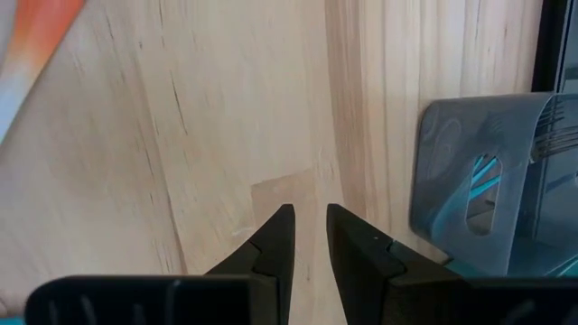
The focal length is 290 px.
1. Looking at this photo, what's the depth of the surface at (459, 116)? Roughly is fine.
0.22 meters.
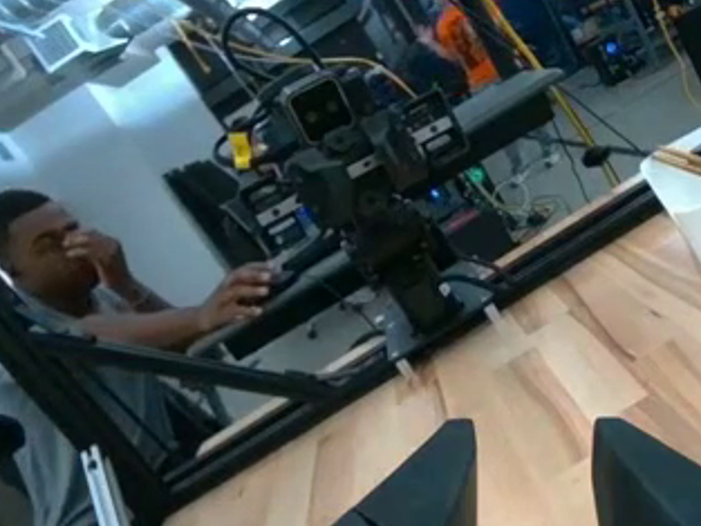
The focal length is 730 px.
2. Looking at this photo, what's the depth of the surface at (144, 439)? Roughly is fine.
0.83 meters.
